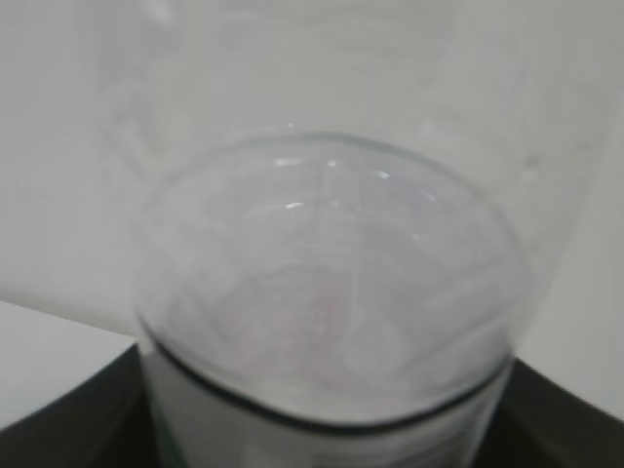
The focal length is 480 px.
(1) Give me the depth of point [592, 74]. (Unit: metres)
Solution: 0.315m.
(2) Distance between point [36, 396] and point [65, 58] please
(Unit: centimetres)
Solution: 26.7cm.
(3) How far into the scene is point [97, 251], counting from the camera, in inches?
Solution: 17.9in.
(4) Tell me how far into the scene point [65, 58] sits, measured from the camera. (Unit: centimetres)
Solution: 37.7cm.
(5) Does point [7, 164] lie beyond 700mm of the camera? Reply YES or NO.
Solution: NO.
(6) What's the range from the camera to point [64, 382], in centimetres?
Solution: 39.9cm.
